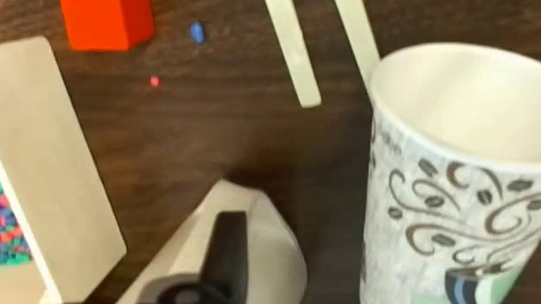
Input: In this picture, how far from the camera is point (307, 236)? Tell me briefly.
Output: The camera is separated from point (307, 236) by 33.6 centimetres.
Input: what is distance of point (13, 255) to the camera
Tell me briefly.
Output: Along the camera's viewing axis, point (13, 255) is 38.9 centimetres out.
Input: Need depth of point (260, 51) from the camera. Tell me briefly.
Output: The camera's distance to point (260, 51) comes out to 29.8 centimetres.
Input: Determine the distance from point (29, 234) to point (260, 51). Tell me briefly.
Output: Between point (29, 234) and point (260, 51), the distance is 13.9 centimetres.
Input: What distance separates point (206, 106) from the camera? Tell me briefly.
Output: Measured from the camera, point (206, 106) is 32.0 centimetres away.
